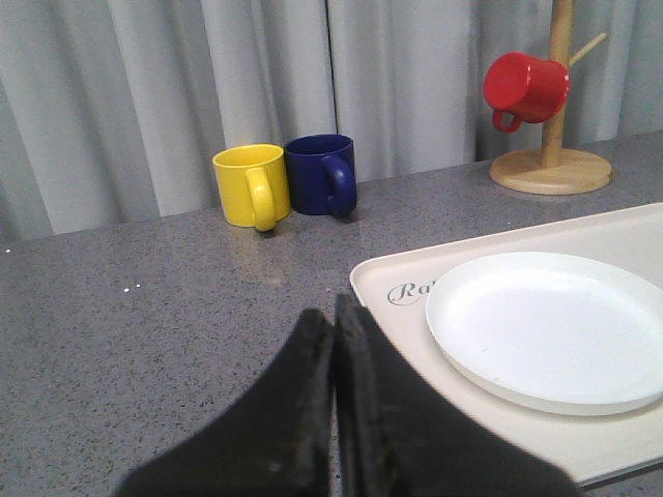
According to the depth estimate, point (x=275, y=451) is 2.5 inches from the camera.
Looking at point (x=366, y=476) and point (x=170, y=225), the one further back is point (x=170, y=225).
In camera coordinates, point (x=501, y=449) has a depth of 2.5 inches.
